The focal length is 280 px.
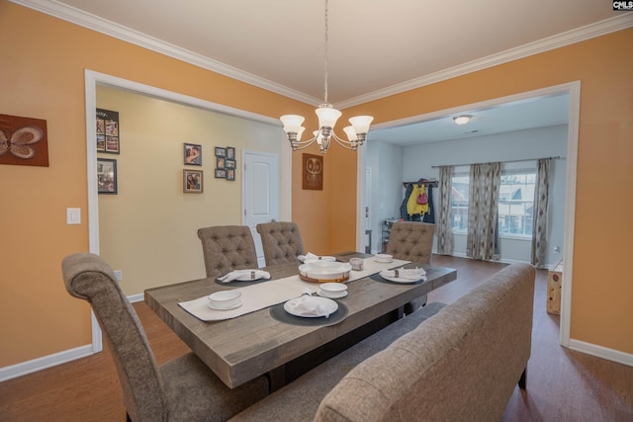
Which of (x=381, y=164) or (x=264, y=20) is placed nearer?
(x=264, y=20)

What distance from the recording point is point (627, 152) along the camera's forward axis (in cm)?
215

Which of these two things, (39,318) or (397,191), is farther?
(397,191)

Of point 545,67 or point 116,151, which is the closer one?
point 545,67

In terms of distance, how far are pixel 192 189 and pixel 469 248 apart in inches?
221

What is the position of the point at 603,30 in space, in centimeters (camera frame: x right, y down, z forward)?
(225, -142, 221)

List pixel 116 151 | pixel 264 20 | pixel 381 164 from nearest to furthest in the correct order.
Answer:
pixel 264 20 → pixel 116 151 → pixel 381 164

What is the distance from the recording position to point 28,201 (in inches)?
79.0

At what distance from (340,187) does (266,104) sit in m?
1.55

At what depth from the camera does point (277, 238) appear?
2592 millimetres

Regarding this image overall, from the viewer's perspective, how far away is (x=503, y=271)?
55.9 inches

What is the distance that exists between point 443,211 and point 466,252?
3.37 feet

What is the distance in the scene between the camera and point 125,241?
3.31 metres

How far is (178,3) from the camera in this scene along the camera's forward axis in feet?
6.61

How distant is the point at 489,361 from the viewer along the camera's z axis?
1007mm

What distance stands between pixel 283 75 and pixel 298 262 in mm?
2120

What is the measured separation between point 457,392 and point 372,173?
19.6 feet

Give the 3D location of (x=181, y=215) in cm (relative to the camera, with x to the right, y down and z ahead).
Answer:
(-180, 7, 377)

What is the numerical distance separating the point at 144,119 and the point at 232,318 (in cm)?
319

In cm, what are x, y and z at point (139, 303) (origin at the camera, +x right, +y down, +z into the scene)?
(-208, 110, 333)

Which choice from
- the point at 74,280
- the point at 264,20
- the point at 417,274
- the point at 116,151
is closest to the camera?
the point at 74,280

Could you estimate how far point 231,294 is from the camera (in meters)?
1.40

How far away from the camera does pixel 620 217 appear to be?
219 centimetres
